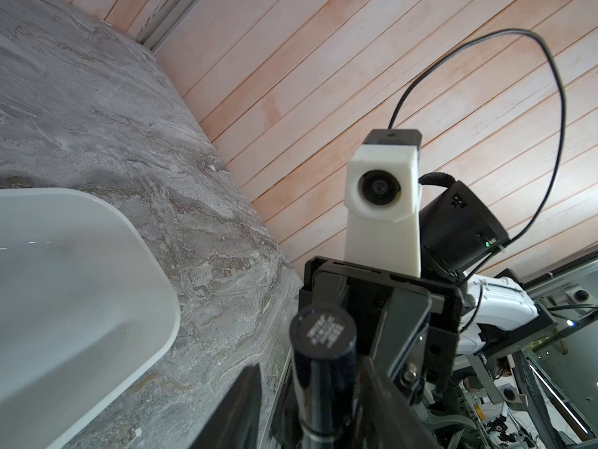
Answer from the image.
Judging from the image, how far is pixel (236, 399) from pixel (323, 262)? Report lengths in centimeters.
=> 10.1 cm.
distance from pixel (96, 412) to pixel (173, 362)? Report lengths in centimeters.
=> 12.5 cm.
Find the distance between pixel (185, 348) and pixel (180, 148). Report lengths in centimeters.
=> 37.8 cm.
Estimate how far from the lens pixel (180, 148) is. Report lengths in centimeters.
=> 53.3 cm.
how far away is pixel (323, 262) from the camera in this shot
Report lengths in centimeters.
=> 16.5 cm.
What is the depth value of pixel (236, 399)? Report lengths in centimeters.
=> 7.3 cm.
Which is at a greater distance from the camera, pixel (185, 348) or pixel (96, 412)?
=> Pixel (185, 348).
